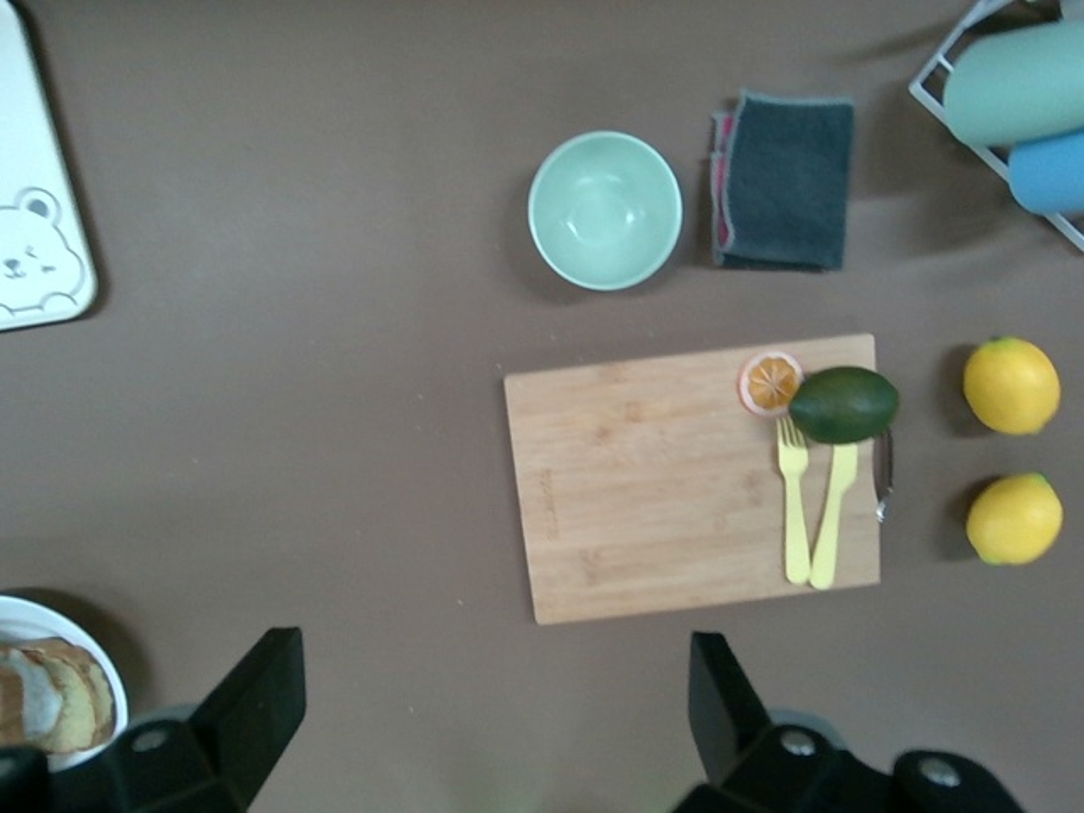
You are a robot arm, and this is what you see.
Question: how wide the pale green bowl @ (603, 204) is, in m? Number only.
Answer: 0.120

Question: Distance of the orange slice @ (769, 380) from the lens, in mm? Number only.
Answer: 578

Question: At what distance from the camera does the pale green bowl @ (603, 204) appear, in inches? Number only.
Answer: 21.7

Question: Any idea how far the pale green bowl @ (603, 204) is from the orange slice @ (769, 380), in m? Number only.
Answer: 0.211

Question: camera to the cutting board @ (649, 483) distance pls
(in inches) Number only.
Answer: 23.5

